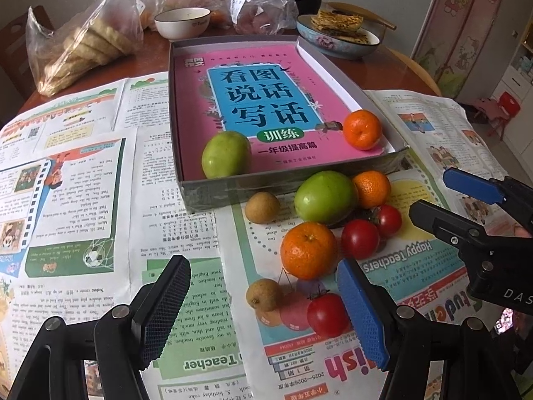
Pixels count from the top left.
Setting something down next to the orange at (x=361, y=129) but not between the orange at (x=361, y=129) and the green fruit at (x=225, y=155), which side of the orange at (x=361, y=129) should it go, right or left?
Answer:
Right.
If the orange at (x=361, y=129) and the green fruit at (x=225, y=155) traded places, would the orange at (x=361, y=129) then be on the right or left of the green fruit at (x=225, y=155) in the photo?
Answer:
Left.
